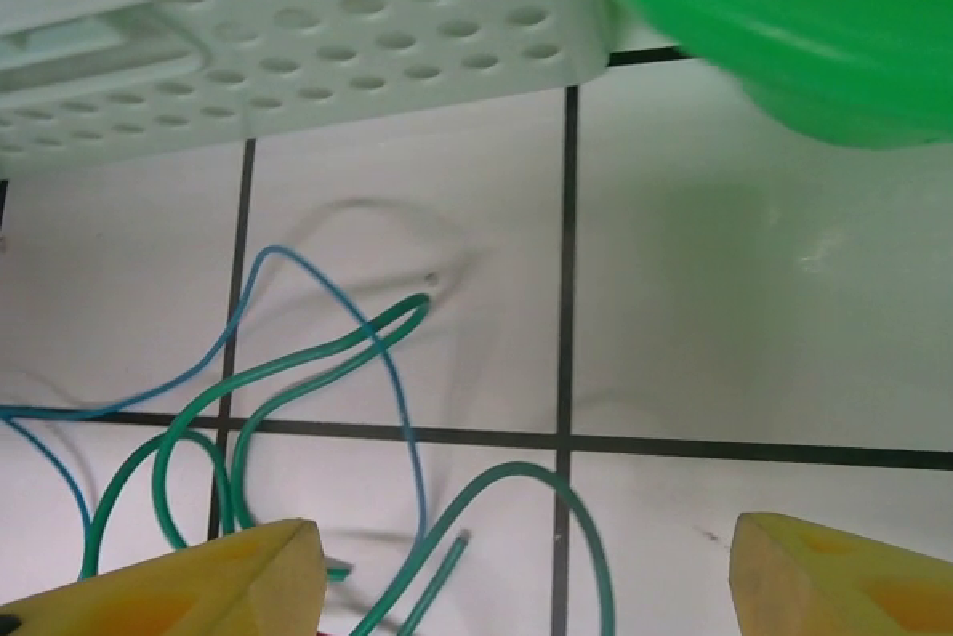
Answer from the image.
Along the camera's depth axis, is the bright green basket @ (873, 36) closer or farther than the white basket @ (168, 37)? Format: JSON
Answer:
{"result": "closer"}
State whether the bright green basket @ (873, 36) lies to the right or left of the white basket @ (168, 37) as seen in the image. Format: JSON
Answer:
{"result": "right"}
